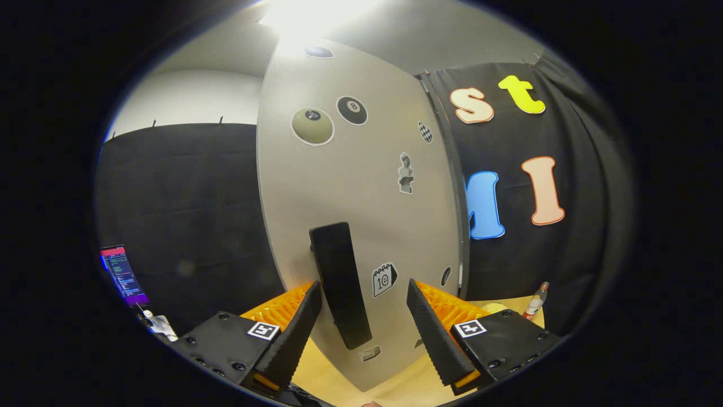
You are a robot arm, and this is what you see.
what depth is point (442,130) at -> 13.5 inches
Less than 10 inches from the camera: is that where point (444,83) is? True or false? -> false
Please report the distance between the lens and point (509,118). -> 20.1 inches
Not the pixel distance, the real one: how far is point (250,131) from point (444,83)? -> 51.6 inches
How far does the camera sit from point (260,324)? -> 2.6 inches
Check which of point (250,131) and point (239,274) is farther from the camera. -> point (250,131)
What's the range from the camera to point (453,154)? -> 13.6 inches
